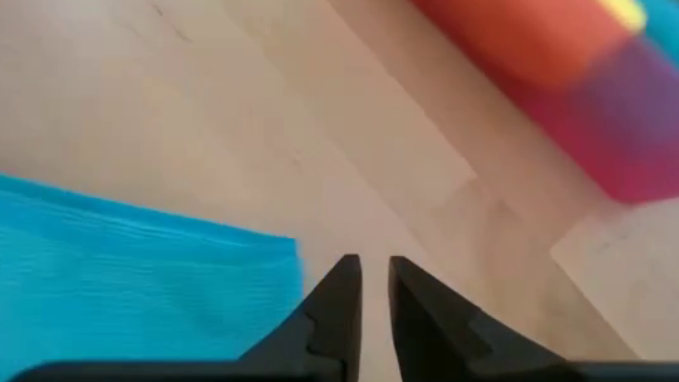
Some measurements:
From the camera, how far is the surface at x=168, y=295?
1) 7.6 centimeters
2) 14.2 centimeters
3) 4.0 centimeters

2

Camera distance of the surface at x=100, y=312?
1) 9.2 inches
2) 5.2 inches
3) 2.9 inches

2

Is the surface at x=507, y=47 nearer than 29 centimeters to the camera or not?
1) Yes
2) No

1

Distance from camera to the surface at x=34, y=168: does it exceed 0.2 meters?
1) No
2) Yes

1

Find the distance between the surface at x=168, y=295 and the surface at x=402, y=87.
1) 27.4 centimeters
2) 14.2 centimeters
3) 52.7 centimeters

2

